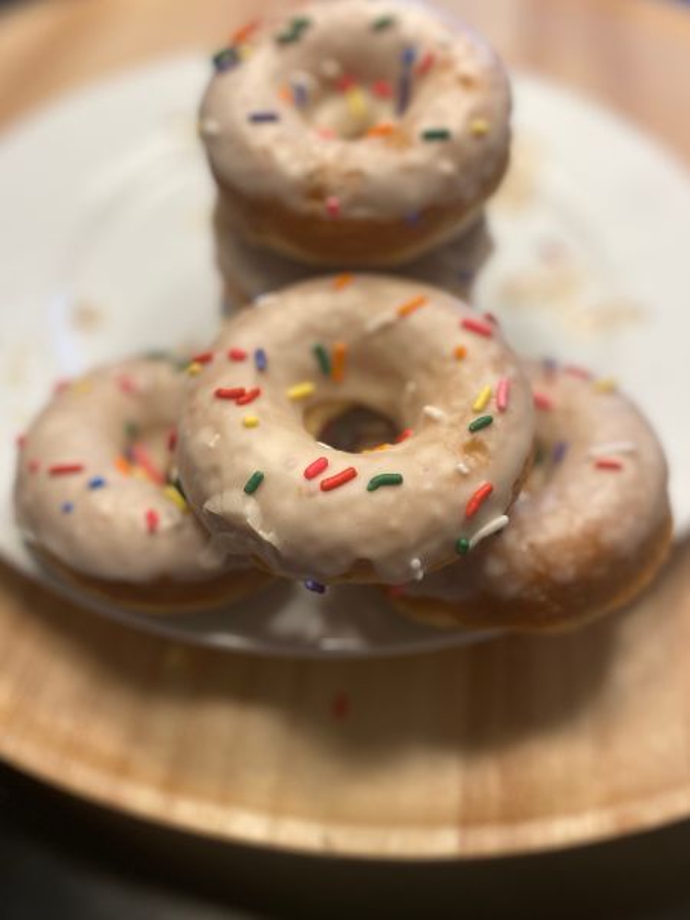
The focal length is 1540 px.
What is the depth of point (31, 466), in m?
0.366
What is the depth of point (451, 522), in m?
0.312
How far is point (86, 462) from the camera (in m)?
0.364
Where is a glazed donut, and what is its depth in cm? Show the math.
Pixel: (338, 486)
Opposite edges: (178, 462), (531, 400)
Span in pixels = sqrt((531 - 178)**2 + (462 - 400)**2) = 358 px
Actual span ~ 7.5 cm
Distance = focal length * actual span / span in pixels = 1540 * 7.5 / 358 = 32.3 cm
